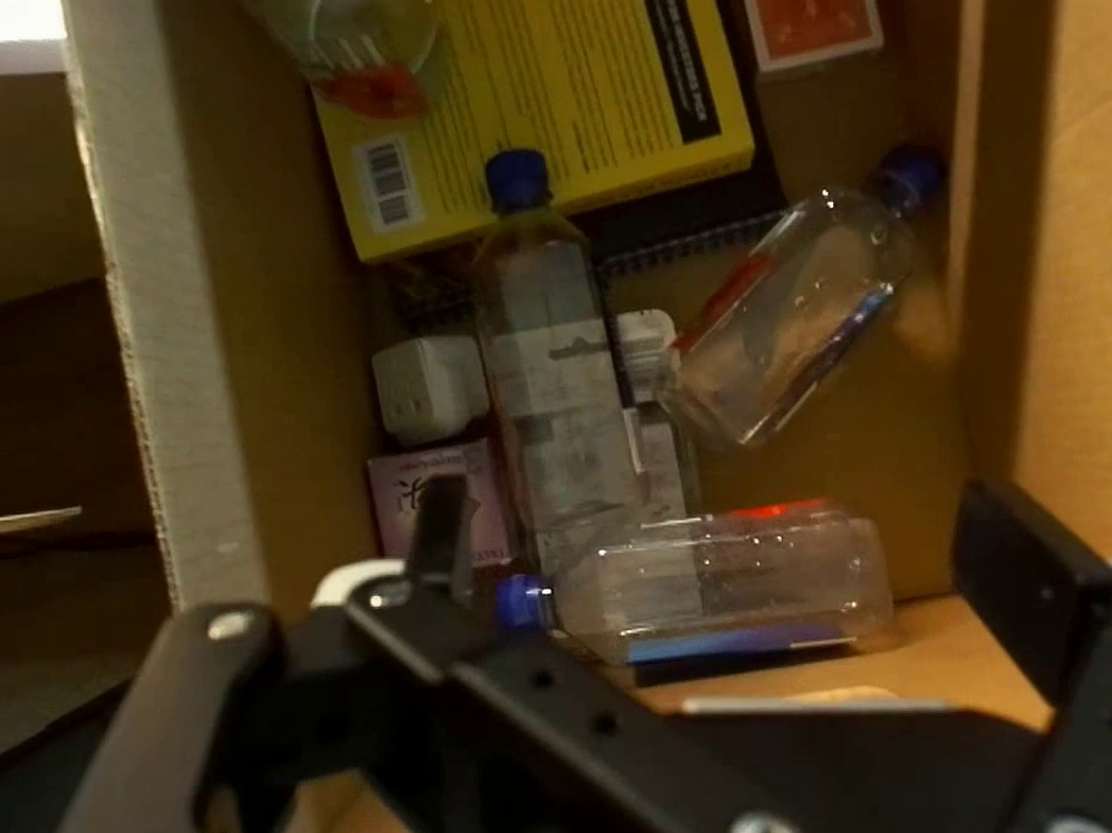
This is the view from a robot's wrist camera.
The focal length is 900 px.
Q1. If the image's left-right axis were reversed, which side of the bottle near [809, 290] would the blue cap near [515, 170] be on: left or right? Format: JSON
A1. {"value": "right"}

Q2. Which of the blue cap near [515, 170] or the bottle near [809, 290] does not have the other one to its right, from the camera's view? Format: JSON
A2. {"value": "the bottle"}

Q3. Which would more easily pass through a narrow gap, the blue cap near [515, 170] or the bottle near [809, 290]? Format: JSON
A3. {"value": "the blue cap"}

